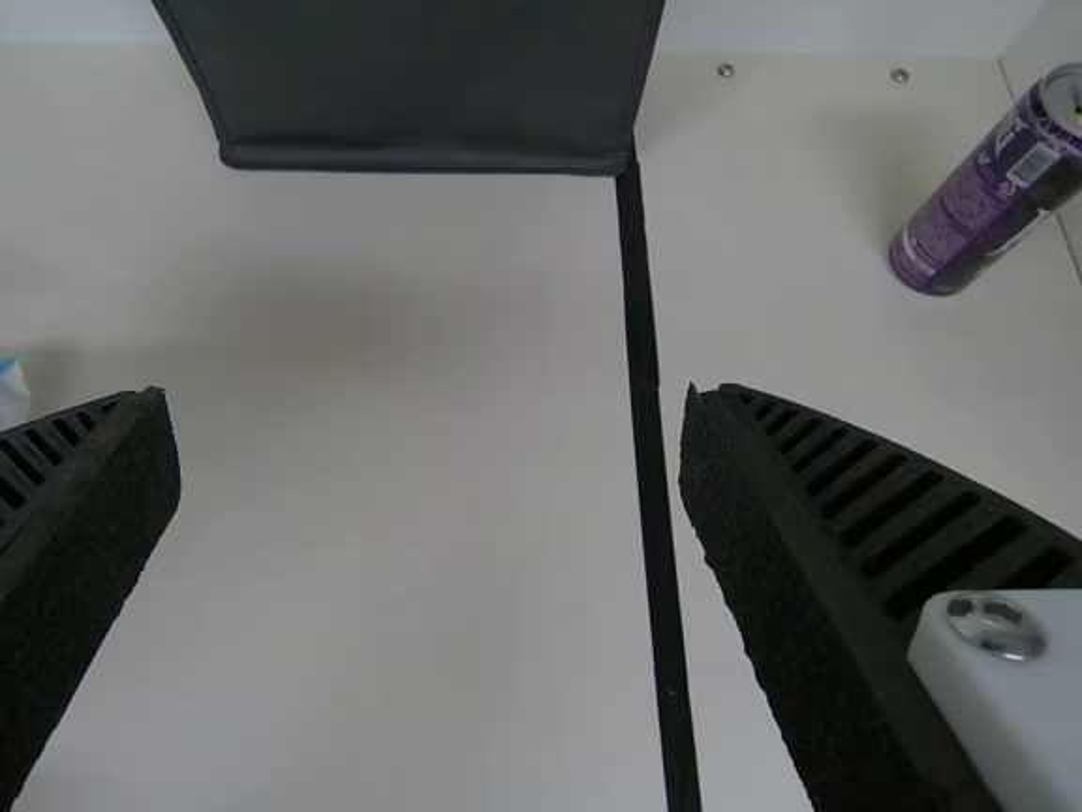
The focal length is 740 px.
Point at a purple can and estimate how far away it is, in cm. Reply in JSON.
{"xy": [989, 194], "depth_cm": 41.8}
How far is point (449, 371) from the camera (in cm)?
47.5
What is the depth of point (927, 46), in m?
0.59
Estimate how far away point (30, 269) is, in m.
0.50
